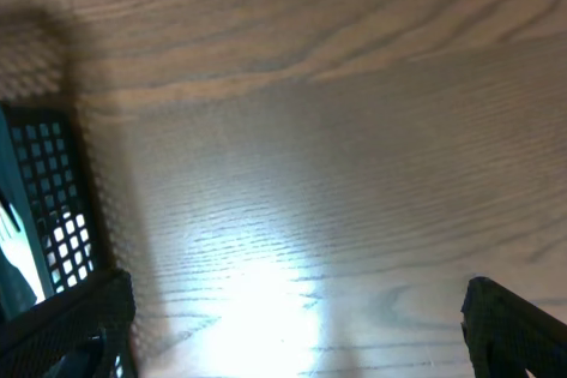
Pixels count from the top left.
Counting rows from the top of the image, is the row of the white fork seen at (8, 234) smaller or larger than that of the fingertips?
smaller
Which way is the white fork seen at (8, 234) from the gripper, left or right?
left
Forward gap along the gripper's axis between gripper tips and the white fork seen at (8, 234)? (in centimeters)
18.6 centimeters
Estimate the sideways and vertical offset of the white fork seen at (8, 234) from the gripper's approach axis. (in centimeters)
23.3 centimeters to the left, 11.4 centimeters down
